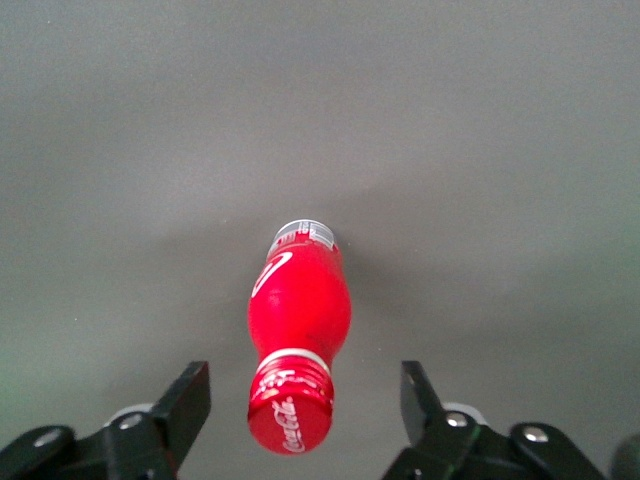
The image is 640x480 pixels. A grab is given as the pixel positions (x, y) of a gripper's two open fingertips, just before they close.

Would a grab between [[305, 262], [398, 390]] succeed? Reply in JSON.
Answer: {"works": false, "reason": "slips"}

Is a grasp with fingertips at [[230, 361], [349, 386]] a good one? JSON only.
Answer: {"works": true}

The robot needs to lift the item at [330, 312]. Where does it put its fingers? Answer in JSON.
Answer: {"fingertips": [[227, 344], [357, 345]]}

